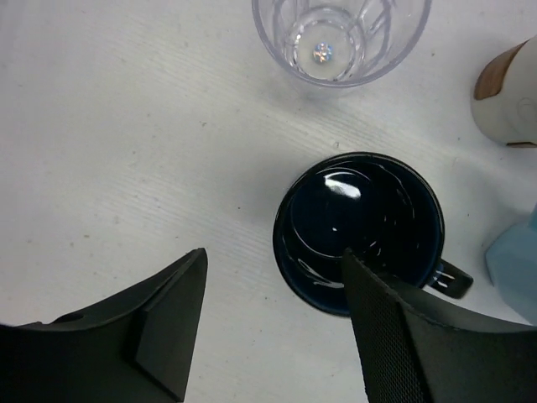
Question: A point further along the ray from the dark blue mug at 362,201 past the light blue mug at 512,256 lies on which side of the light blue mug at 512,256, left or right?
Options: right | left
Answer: right

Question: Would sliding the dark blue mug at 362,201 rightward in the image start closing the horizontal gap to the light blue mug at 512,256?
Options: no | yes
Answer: yes

